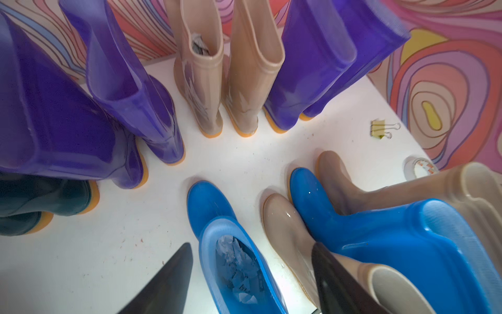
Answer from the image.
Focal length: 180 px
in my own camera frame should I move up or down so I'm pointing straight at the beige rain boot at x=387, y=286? down
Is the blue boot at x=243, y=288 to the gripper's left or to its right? left
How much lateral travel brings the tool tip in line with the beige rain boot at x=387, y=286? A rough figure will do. 13 cm to the right
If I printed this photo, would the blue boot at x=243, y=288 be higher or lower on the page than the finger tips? lower
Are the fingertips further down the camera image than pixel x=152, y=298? no
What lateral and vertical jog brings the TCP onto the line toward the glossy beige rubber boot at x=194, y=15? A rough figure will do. 8 cm to the left; 14 cm up
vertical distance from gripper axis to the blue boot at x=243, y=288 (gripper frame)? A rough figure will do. 19 cm down
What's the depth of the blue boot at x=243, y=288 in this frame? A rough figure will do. about 25 cm
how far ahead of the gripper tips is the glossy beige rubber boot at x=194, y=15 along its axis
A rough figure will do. about 23 cm
